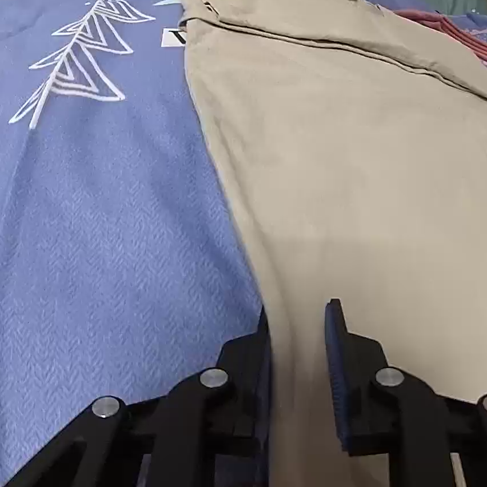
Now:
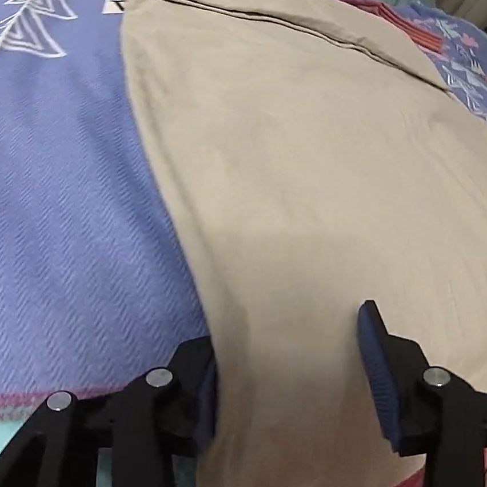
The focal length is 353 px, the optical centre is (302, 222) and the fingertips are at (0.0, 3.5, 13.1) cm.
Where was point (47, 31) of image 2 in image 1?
[101, 70]
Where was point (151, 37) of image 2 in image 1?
[219, 77]
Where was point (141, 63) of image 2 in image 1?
[214, 112]
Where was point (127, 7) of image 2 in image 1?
[188, 39]
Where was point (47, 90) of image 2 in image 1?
[109, 143]
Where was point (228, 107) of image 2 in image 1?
[314, 161]
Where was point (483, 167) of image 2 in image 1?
out of view
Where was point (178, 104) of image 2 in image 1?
[259, 161]
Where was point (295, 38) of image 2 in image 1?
[368, 67]
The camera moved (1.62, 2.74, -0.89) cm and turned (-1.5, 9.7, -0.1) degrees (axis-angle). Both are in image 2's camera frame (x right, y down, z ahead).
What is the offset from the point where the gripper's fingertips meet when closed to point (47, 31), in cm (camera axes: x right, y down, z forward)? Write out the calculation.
Match in image 1: (101, 70)
Lens distortion: too large to triangulate
Estimated depth ≈ 16.4 cm
Right of the camera ≈ -17.2 cm
Down from the camera ≈ -12.8 cm
Offset = (right, down, depth) − fingertips = (-17.2, -12.8, 16.4) − (0.0, 3.5, 13.1) = (-17.2, -16.3, 3.3) cm
Between the fingers? no
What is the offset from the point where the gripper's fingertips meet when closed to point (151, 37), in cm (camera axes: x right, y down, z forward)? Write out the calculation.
Match in image 1: (219, 77)
Lens distortion: too large to triangulate
Estimated depth ≈ 19.1 cm
Right of the camera ≈ -9.8 cm
Down from the camera ≈ -12.0 cm
Offset = (right, down, depth) − fingertips = (-9.8, -12.0, 19.1) − (0.0, 3.5, 13.1) = (-9.8, -15.5, 6.0) cm
Between the fingers? no
